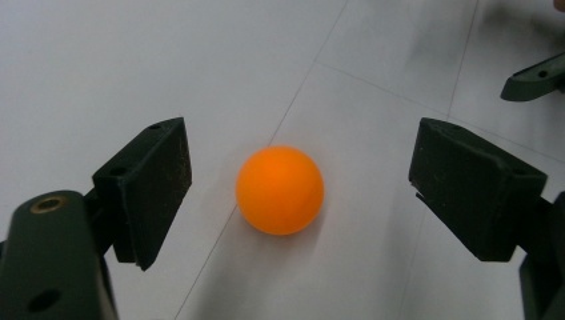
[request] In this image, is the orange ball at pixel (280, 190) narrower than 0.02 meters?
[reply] nope
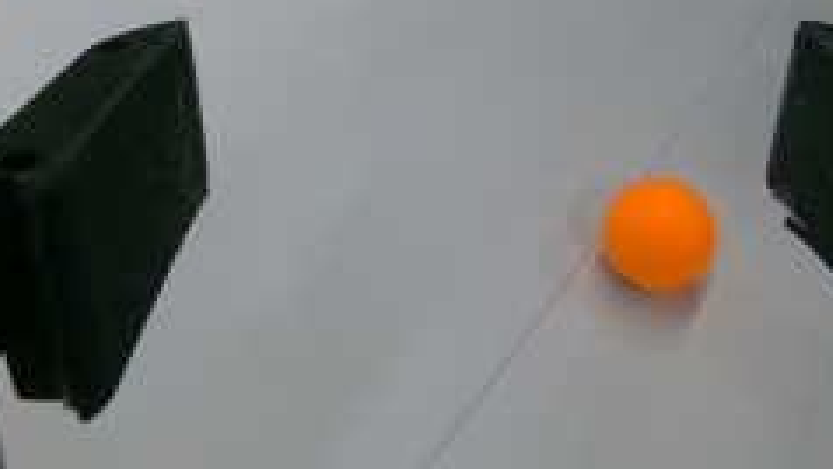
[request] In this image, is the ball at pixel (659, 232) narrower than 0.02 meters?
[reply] nope
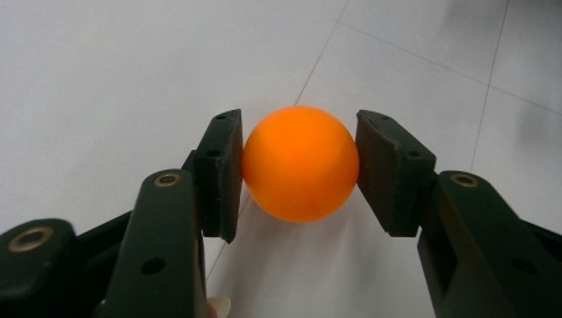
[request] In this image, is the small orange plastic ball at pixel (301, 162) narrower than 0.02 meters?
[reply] nope
